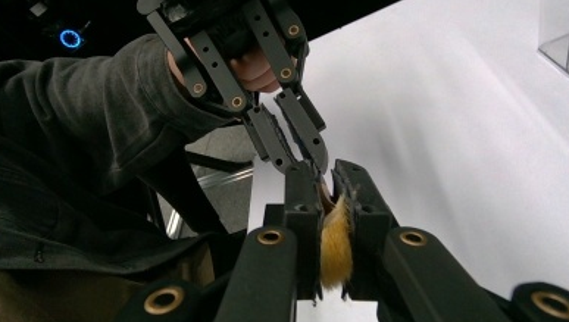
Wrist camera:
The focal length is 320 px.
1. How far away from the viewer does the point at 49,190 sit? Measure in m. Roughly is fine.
About 0.36 metres
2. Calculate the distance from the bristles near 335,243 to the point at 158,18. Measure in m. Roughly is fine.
About 0.15 metres
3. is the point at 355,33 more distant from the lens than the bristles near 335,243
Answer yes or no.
Yes
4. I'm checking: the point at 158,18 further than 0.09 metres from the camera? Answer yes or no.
Yes
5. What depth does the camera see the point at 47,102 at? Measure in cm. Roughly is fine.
About 36 centimetres
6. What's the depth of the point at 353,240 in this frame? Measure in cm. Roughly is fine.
About 8 centimetres
